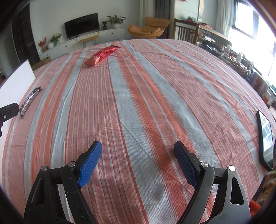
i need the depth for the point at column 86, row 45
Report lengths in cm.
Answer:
194.4cm.
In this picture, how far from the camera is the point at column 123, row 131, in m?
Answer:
0.132m.
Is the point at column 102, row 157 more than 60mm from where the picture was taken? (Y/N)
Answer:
Y.
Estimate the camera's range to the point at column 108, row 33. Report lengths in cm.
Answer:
191.9cm.
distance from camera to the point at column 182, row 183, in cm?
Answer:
8.7cm.
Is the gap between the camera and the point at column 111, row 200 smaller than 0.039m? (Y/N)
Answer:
N.
